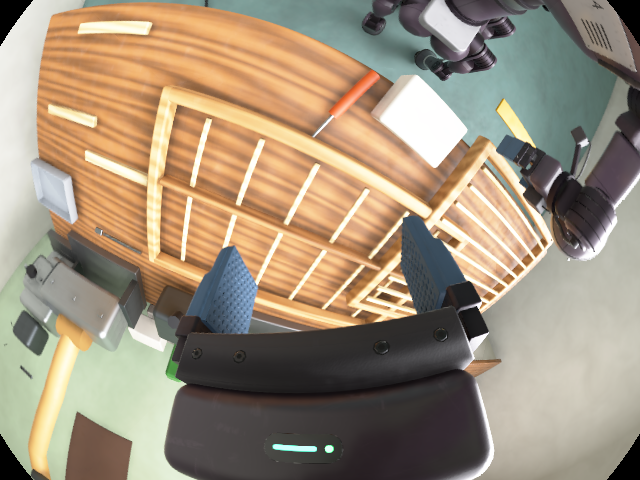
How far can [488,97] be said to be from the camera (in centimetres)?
96.9

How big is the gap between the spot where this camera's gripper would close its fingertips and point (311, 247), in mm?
579

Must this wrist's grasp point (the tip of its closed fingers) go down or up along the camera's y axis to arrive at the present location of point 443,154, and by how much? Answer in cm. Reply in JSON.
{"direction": "up", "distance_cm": 20.2}

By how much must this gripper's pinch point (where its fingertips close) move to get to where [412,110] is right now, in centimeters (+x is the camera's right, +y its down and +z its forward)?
(18.4, -26.9, 24.3)

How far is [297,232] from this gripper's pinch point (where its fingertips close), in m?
0.48

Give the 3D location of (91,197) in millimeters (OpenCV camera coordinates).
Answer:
(-890, -166, 542)

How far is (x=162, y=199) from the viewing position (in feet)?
1.91

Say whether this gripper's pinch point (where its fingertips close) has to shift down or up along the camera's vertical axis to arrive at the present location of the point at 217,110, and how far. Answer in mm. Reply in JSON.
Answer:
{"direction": "up", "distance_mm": 281}

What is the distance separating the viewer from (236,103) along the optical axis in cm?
43.4

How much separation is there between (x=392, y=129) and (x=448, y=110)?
0.14 m

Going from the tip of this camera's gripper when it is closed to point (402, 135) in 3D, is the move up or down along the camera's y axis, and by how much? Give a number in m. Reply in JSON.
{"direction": "up", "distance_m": 0.225}

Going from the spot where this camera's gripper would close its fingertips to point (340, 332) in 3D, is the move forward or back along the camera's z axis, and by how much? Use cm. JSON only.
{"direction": "back", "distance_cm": 6.8}

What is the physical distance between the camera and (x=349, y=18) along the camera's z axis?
76.7 centimetres

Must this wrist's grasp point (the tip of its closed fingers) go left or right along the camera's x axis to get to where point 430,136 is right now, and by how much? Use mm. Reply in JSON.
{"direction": "right", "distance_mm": 235}

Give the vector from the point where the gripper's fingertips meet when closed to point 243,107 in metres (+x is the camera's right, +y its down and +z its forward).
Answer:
(-0.169, -0.301, 0.286)

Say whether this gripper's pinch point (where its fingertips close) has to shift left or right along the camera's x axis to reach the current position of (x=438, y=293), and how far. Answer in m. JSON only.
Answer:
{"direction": "right", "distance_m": 0.043}

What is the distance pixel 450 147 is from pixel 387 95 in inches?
7.13

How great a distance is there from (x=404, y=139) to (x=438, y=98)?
0.12m

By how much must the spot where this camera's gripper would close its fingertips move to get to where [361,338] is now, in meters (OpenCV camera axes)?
(0.011, 0.019, -0.071)

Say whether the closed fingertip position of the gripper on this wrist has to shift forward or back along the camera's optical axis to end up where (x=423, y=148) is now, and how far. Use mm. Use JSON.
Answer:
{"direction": "forward", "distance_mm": 293}
